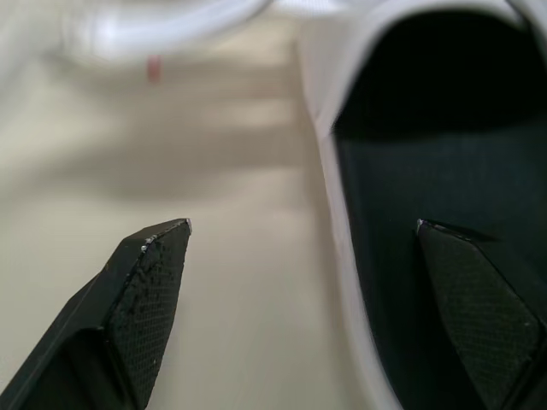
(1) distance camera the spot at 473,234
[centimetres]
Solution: 7.5 centimetres
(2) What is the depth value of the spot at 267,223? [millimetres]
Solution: 129 millimetres
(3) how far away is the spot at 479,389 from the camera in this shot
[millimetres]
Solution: 70 millimetres
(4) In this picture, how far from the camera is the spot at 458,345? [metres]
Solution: 0.076 metres
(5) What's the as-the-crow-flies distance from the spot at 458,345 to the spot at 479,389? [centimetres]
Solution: 0.9 centimetres
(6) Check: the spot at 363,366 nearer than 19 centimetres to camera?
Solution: Yes
